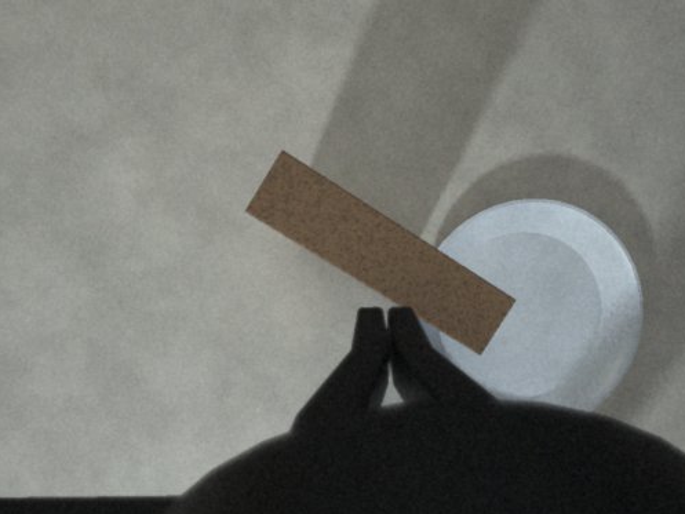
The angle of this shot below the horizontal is 85 degrees.
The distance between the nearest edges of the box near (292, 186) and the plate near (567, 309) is 1.2 cm.
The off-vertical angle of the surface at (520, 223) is 65 degrees.
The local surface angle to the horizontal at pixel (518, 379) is 0 degrees.
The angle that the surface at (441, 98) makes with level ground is 0 degrees.
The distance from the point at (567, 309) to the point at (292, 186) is 33.6 cm.
